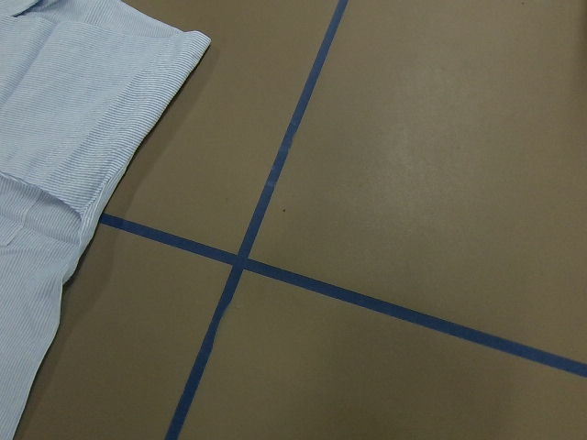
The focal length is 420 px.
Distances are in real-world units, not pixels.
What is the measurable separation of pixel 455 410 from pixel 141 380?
0.243m

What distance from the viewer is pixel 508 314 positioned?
1.115 feet

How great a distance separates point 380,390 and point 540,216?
20.3cm

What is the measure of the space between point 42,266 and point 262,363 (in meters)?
0.211

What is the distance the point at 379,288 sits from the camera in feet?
1.155

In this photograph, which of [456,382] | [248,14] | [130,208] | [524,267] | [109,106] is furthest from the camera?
[248,14]

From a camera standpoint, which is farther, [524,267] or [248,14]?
[248,14]

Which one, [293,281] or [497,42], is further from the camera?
[497,42]

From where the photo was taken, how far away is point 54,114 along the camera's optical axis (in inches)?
16.84

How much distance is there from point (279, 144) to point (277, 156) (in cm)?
1.3

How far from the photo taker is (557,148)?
38.9 cm

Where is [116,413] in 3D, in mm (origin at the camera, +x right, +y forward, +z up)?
(-138, 329, -152)

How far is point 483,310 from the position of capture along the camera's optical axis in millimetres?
342

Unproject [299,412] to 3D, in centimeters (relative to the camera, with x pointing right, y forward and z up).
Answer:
(0.4, 32.2, -14.8)

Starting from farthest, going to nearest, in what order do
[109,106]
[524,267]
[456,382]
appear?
[109,106] → [524,267] → [456,382]

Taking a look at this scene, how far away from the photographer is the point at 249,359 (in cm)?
33.8

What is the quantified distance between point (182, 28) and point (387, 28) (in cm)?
22.2

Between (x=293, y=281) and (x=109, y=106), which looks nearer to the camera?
(x=293, y=281)

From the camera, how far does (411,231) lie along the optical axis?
368 millimetres

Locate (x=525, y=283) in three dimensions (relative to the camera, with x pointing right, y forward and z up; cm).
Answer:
(18.9, 34.8, -5.3)

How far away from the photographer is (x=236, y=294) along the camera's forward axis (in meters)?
0.356

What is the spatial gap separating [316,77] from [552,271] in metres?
0.280

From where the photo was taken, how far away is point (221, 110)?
16.64 inches
